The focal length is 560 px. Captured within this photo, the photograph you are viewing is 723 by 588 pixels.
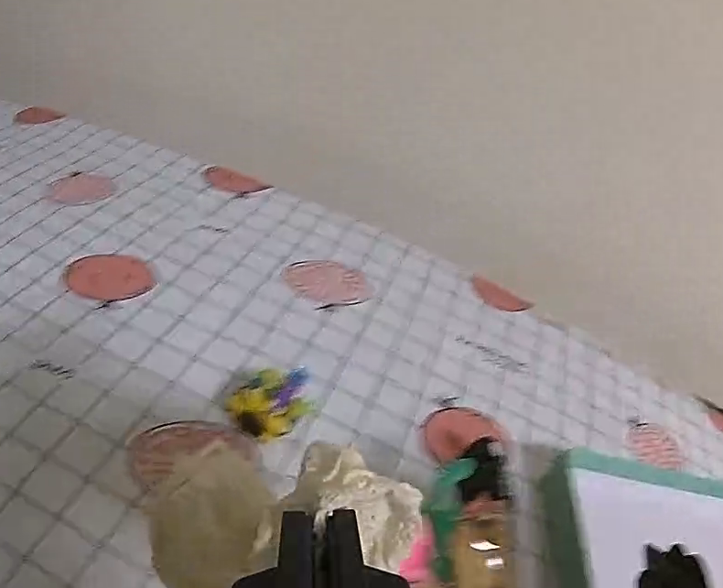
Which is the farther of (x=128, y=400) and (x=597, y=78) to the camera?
(x=597, y=78)

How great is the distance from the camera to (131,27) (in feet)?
1.987

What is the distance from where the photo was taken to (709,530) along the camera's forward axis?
0.366 meters

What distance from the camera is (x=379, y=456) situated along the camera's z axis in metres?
0.338

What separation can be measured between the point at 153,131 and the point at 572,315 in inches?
20.92

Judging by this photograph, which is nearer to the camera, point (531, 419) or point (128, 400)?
point (128, 400)

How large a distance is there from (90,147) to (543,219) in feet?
1.591

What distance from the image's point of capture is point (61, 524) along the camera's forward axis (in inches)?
9.30

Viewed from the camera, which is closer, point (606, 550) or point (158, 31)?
point (606, 550)

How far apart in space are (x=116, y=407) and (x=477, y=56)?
443 mm

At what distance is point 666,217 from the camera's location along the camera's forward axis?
50.7 centimetres

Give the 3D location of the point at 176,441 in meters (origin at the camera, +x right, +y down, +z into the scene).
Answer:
(-0.106, 0.082, 0.301)

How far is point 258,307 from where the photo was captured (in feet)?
1.371

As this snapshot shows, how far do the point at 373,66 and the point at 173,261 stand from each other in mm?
286

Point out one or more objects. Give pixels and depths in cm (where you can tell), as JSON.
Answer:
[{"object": "snack packet", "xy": [482, 579]}, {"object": "cream crocheted cloth", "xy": [212, 533]}, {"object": "tray", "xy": [565, 551], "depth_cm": 30.5}]

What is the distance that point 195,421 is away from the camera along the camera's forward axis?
0.316 m

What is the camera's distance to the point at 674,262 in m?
0.522

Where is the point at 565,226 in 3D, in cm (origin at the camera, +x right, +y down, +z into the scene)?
(20.7, -7.3, 54.7)
